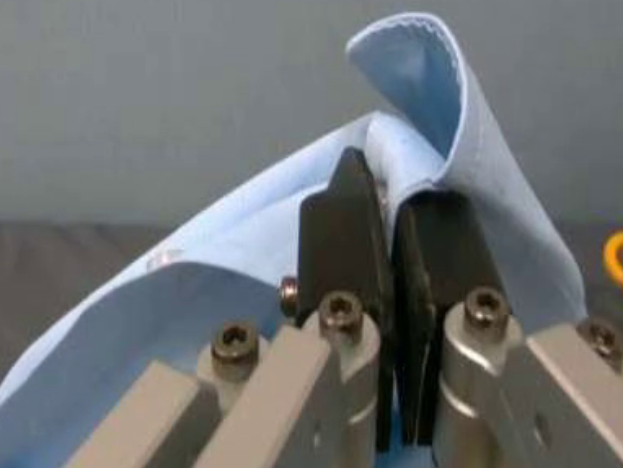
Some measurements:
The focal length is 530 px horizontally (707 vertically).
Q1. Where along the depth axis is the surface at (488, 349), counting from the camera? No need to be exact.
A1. about 9 cm

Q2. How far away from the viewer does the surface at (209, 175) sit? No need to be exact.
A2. about 60 cm

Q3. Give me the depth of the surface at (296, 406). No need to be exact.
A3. about 7 cm

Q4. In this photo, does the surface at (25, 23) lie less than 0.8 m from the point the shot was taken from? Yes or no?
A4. yes

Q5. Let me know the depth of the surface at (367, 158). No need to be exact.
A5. about 14 cm

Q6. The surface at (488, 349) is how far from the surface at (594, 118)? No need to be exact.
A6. about 61 cm

